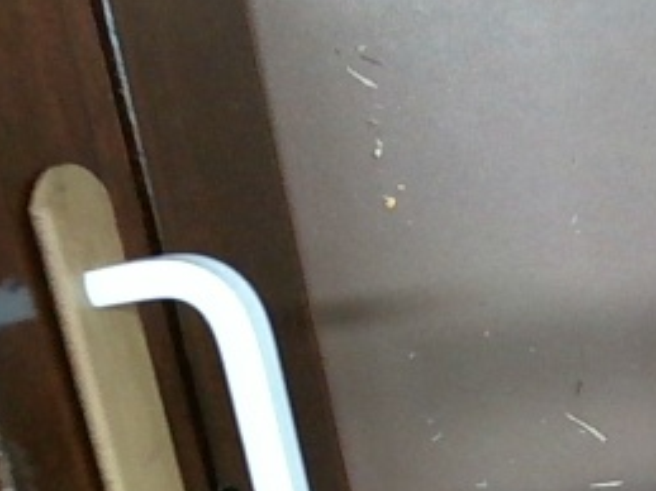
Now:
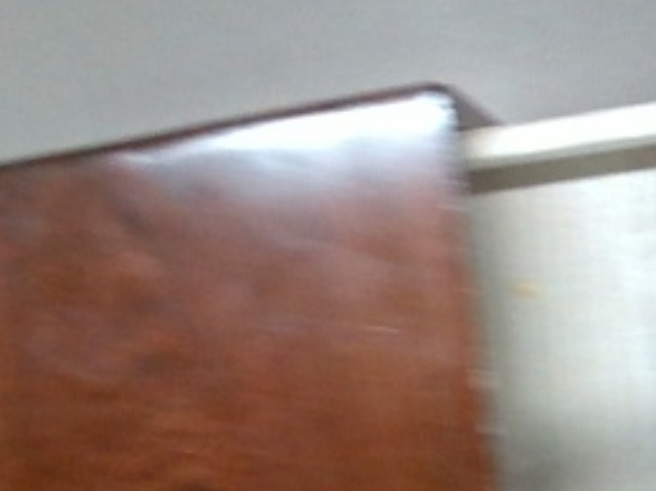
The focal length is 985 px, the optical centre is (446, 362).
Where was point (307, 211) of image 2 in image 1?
out of view
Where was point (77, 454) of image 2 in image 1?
out of view
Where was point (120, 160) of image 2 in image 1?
out of view
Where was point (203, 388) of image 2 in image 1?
out of view
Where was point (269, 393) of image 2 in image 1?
out of view
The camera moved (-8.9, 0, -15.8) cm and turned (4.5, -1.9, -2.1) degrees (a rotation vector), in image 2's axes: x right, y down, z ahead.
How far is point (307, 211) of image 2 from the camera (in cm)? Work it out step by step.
In image 1: out of view, so can't triangulate
Estimated depth ≈ 30.3 cm
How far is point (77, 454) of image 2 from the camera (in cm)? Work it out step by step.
In image 1: out of view, so can't triangulate
Estimated depth ≈ 32.8 cm
